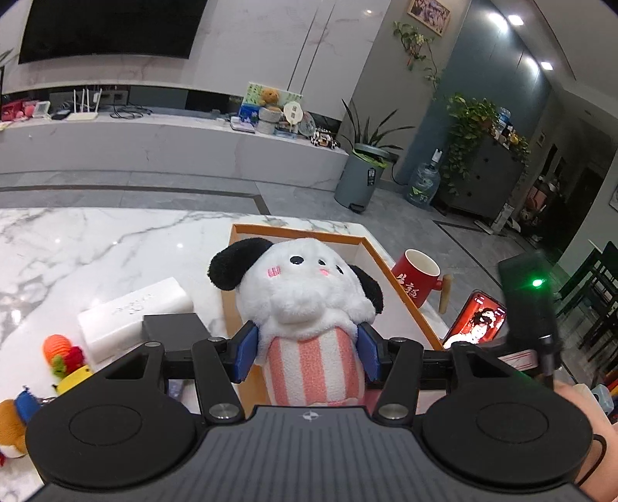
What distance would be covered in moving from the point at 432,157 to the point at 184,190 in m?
2.110

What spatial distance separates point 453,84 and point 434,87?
218mm

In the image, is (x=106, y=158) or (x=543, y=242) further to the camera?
(x=543, y=242)

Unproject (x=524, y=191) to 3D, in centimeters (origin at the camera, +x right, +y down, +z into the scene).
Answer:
(320.2, -97.4, 334.7)

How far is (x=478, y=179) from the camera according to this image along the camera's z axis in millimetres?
2438

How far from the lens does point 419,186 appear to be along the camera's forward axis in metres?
2.376

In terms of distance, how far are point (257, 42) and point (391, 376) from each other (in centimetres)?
186.6

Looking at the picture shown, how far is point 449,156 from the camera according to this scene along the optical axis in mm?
2325

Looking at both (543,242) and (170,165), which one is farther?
(543,242)

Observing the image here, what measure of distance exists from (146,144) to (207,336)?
1.464 metres

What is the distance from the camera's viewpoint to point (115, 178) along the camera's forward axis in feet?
4.132

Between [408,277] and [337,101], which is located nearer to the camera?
[408,277]

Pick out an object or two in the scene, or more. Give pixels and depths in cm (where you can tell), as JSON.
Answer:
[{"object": "marble table", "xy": [97, 250], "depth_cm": 37.5}, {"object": "black box", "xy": [174, 332], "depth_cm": 27.6}, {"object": "orange box", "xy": [402, 301], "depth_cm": 36.7}, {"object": "white case", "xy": [131, 309], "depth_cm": 29.4}, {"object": "brown plush keychain", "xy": [12, 421]}, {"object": "white plush dog", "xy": [305, 294], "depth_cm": 12.5}]

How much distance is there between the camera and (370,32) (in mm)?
1504

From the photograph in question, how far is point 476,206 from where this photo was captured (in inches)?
105.82

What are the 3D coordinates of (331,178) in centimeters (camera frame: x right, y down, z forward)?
(15.2, -53.9, 193.4)

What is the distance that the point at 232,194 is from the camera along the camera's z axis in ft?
4.947

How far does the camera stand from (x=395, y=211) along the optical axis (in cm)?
216.5
